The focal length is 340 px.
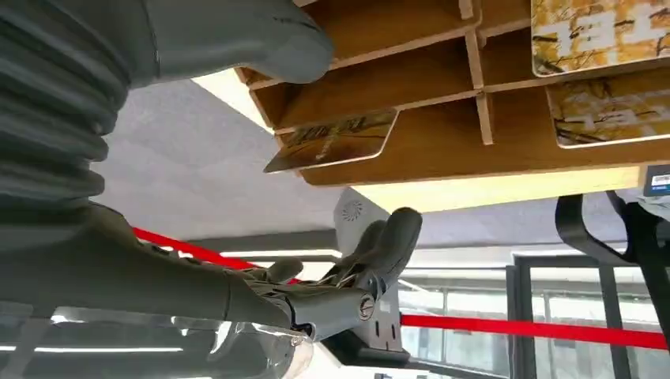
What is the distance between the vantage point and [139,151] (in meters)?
2.306

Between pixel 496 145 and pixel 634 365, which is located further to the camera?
pixel 634 365

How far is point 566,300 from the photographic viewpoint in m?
2.910

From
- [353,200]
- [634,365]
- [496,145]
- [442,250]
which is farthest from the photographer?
[442,250]

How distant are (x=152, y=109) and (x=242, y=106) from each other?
170.8 centimetres

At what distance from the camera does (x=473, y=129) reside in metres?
0.160

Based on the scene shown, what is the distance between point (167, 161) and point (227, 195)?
1.928 ft

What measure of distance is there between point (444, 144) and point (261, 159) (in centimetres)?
206.6

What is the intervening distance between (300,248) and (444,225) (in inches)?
55.94

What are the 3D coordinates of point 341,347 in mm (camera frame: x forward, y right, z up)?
(1012, 18, -464)

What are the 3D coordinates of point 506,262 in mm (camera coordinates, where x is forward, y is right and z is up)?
(2936, 1478, -611)

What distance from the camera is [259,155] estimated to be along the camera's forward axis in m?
2.132

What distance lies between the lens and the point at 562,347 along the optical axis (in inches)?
106.52

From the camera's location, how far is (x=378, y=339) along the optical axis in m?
1.085

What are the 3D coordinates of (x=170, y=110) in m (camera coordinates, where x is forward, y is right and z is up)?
(1.784, -0.869, 0.430)

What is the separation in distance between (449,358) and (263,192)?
235.6 centimetres

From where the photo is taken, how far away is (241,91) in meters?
0.342

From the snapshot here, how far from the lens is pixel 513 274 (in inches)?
118.52

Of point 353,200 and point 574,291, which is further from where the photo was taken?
point 574,291

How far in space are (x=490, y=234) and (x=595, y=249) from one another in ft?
7.061

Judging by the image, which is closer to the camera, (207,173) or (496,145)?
(496,145)

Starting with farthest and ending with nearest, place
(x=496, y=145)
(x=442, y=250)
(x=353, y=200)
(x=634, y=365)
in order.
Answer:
(x=442, y=250) > (x=634, y=365) > (x=353, y=200) > (x=496, y=145)

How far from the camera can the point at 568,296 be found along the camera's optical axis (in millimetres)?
2915
